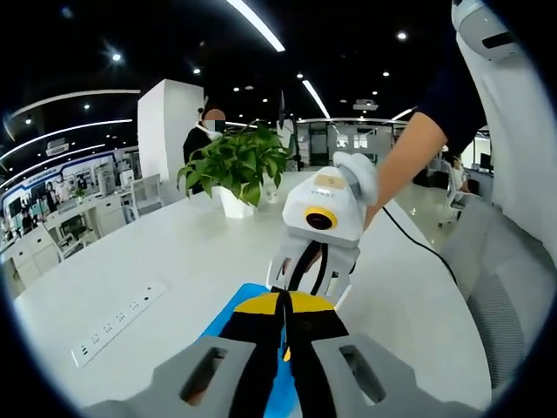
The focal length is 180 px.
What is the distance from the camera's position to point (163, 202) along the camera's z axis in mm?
2134

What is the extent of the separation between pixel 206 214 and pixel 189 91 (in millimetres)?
3285

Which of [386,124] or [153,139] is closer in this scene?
[153,139]

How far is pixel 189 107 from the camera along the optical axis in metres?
2.72

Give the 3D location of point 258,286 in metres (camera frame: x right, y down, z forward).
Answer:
(-0.033, 0.108, 0.243)

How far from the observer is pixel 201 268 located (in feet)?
1.20

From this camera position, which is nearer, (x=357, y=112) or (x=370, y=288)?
(x=370, y=288)

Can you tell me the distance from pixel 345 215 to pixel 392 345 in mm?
198

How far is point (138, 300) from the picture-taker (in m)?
0.25

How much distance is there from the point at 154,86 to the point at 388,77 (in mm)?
4888

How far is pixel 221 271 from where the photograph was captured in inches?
14.12

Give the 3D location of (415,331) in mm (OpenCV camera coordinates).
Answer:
(189, 173, 164)

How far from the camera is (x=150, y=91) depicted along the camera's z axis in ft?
7.16

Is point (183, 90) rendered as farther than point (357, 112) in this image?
No

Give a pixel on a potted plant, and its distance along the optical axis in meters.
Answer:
(239, 166), 0.542 meters

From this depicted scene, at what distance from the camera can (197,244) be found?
477 millimetres

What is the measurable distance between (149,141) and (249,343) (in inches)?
143.35

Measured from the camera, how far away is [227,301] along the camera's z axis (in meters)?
0.28
